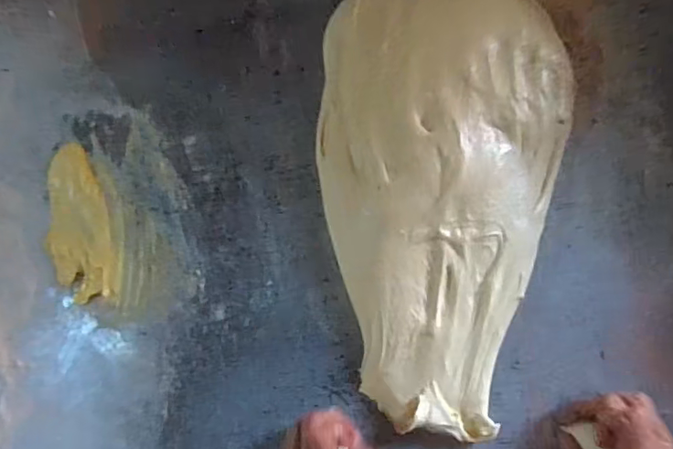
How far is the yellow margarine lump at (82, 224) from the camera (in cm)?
50.8
